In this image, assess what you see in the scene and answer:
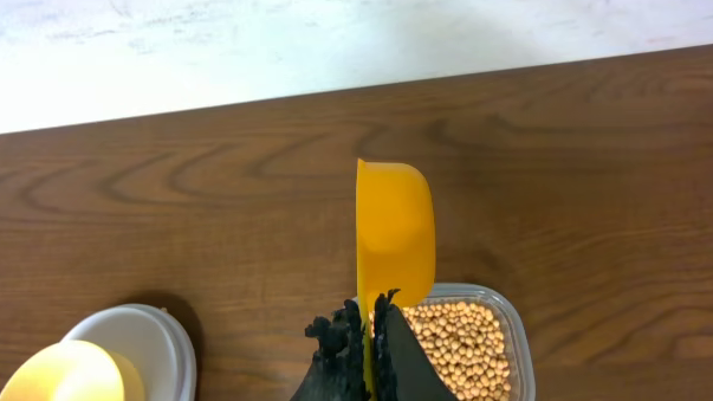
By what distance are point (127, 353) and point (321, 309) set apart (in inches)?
7.46

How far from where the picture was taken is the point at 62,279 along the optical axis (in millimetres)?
446

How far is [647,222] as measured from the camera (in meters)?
0.413

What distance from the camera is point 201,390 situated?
0.384m

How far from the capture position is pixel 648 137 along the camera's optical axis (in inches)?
17.82

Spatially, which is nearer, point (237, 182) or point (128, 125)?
point (237, 182)

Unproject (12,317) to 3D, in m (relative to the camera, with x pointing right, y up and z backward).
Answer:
(-0.392, -0.134, -0.435)

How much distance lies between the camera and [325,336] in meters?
0.077

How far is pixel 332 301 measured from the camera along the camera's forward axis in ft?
1.333

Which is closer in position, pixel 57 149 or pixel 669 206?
pixel 669 206

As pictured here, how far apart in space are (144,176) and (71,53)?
15.5 cm

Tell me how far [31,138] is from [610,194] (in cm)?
75.2

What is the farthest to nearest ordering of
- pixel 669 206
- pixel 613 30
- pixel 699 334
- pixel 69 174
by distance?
pixel 69 174 > pixel 613 30 > pixel 669 206 > pixel 699 334

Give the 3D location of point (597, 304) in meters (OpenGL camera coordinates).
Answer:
(0.243, -0.105, -0.383)

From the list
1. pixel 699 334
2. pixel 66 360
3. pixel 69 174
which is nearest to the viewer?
pixel 66 360

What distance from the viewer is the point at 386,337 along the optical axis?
73 millimetres

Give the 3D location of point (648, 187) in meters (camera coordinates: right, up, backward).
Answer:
(0.330, 0.015, -0.428)

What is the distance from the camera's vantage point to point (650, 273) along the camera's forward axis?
391 millimetres

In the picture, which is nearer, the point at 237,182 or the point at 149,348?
the point at 149,348

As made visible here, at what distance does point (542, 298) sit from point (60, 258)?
55.0 centimetres

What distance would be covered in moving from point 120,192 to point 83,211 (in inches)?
1.99

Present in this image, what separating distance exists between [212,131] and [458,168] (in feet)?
1.046

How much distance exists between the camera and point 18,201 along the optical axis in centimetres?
49.4
